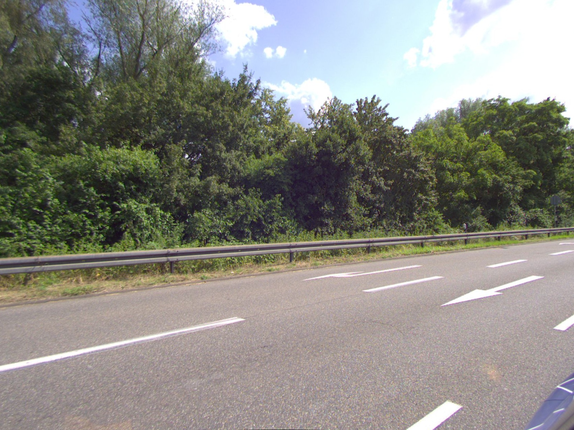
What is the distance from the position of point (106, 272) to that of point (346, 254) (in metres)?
8.59

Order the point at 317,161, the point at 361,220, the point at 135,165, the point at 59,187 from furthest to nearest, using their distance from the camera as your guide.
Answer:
the point at 361,220 → the point at 317,161 → the point at 59,187 → the point at 135,165

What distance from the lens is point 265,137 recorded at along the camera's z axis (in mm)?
22857

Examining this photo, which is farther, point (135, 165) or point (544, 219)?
point (544, 219)

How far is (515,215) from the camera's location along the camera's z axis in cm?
3127

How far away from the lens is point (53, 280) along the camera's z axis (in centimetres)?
782

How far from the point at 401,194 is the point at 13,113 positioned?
2185 cm

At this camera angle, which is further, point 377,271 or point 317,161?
point 317,161

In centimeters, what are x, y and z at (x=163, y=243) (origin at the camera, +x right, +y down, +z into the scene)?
(-383, 85, 1100)

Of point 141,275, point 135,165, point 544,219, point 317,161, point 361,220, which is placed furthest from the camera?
point 544,219

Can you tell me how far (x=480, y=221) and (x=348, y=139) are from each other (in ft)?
53.1

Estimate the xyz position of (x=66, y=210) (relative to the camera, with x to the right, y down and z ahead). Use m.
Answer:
(-6.83, -0.13, 10.96)

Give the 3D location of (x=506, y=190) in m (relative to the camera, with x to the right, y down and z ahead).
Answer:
(18.56, -1.97, 30.36)

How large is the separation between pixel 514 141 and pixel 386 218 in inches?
977

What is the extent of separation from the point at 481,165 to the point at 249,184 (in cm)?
2249

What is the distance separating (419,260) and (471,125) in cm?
3249

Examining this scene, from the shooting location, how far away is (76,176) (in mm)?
12098

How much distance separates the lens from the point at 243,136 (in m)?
20.4

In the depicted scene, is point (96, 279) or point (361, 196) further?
point (361, 196)

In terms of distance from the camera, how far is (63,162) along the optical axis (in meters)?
12.2

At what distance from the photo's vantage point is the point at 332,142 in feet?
54.4

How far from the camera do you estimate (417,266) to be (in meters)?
11.3

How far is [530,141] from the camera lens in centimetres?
3440
